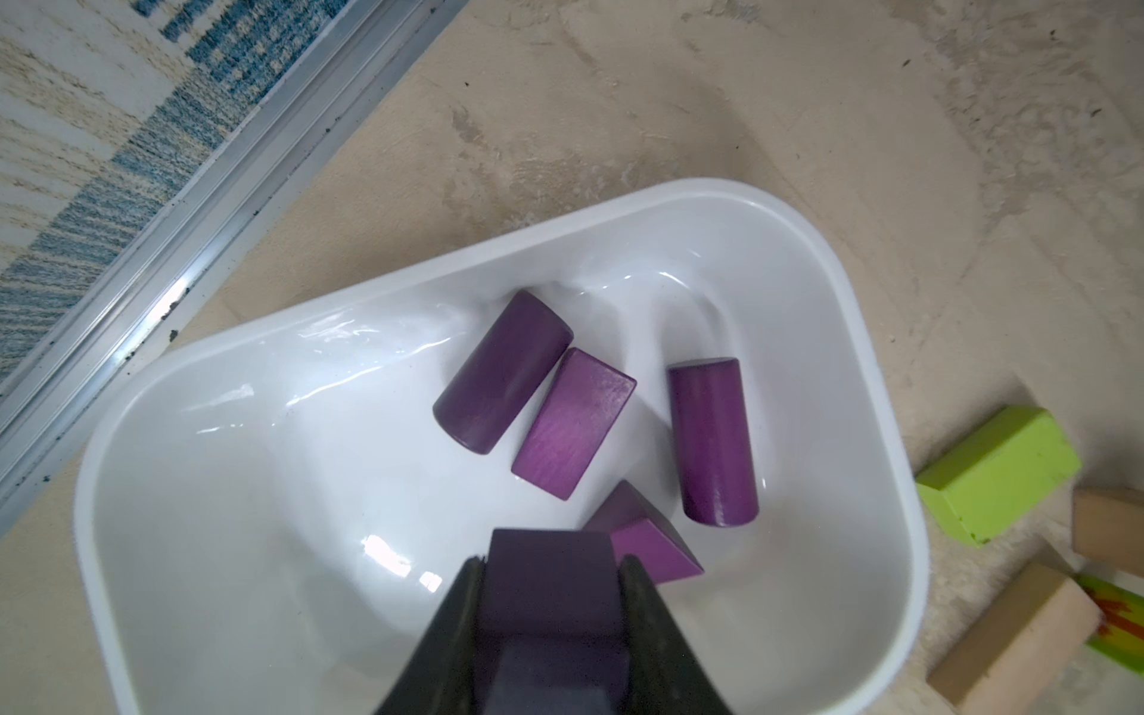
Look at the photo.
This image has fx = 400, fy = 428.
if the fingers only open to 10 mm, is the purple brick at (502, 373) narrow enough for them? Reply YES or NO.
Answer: NO
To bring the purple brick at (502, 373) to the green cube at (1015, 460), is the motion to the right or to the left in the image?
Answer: right
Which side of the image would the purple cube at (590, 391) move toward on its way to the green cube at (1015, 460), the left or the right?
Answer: right
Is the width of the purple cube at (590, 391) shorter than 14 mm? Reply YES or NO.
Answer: NO
